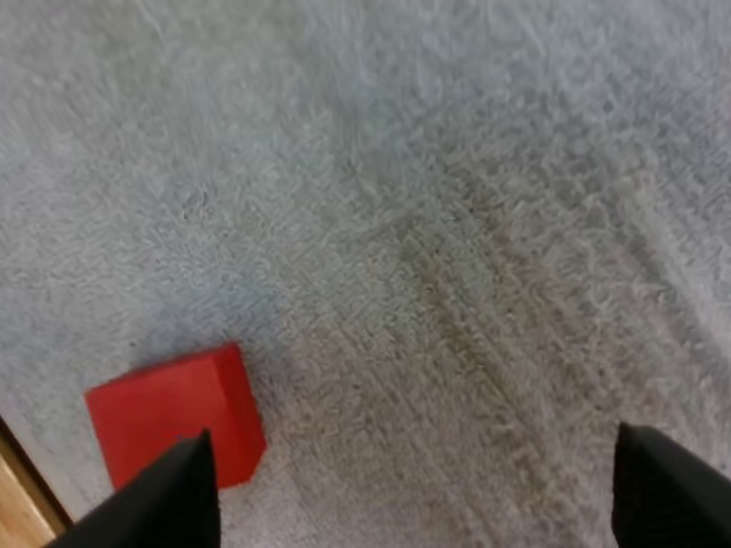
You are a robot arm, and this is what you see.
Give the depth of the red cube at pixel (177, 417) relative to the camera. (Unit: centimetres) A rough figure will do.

20cm

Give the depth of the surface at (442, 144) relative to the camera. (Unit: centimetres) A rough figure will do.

24cm

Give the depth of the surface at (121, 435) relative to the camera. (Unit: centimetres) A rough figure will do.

20cm

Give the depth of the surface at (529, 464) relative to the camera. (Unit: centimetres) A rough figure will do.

25cm

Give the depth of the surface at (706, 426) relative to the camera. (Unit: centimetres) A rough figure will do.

25cm

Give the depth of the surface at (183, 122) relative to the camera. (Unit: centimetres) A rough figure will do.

24cm

